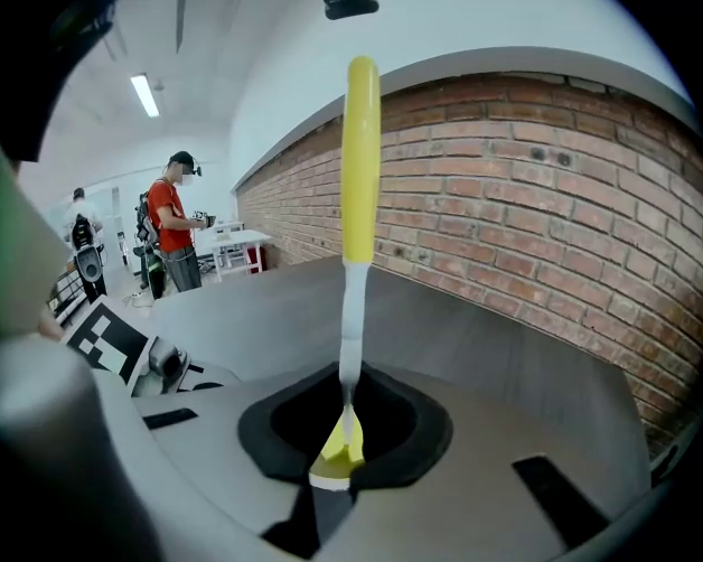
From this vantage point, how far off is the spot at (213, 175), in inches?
94.4 inches.
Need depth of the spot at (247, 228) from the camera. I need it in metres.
2.353 metres.
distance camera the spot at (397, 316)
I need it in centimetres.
39.7 centimetres.
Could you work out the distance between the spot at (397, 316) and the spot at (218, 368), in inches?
15.1 inches.
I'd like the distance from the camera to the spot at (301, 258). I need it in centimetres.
118.0 centimetres.
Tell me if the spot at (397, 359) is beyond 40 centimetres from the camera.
No.
